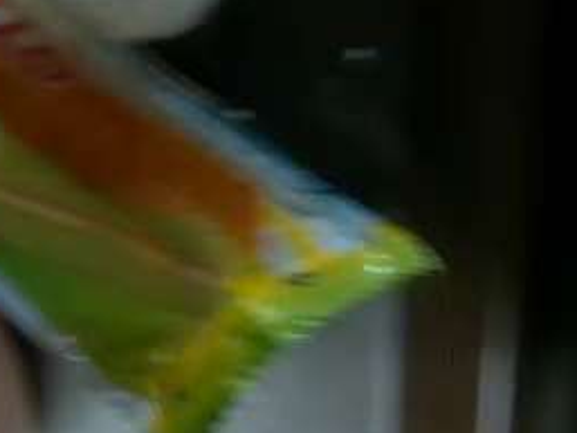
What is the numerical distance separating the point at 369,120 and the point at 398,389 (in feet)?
0.153

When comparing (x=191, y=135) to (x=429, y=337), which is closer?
(x=191, y=135)

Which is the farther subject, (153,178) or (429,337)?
(429,337)

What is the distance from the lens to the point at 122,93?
0.331ft

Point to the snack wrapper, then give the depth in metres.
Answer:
[102, 182], 0.103 metres

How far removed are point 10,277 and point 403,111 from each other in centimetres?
6.4

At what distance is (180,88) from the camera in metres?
0.106

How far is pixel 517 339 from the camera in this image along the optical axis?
130 millimetres

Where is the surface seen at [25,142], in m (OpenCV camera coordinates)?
(-0.037, -0.011, 0.098)

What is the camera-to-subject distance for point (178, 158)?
0.106m

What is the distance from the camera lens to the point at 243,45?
0.109m

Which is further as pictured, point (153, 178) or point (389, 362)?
point (389, 362)

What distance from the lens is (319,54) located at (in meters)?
0.112

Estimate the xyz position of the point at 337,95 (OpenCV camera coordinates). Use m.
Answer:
(0.007, -0.018, 0.114)

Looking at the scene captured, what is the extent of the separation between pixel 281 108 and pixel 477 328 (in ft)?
0.162

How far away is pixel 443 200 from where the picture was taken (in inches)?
4.76

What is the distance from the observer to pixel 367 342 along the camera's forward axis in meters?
0.125

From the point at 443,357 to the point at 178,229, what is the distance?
0.167 ft
